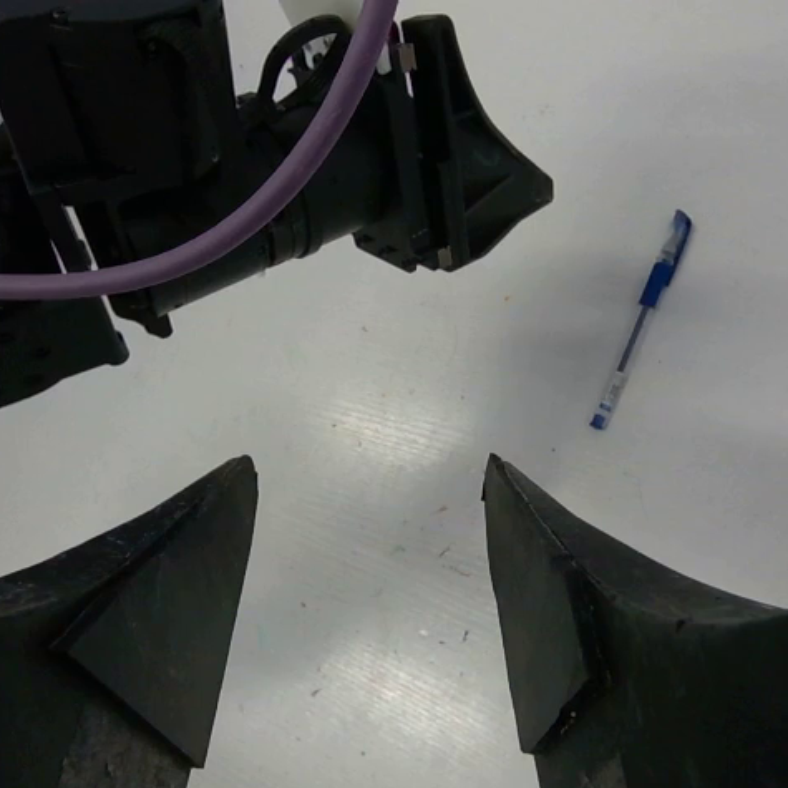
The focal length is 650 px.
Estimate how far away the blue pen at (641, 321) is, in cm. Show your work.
Actual size ≈ 15.1 cm
Endpoints: (596, 428), (686, 216)
Size in pixels = √((686 − 596)² + (428 − 216)²) = 230 px
Distance = focal length × actual size / size in pixels = 650 × 15.1 / 230 = 42.7 cm
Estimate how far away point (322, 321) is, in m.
0.510
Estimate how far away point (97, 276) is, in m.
0.195
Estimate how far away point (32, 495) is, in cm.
58.0
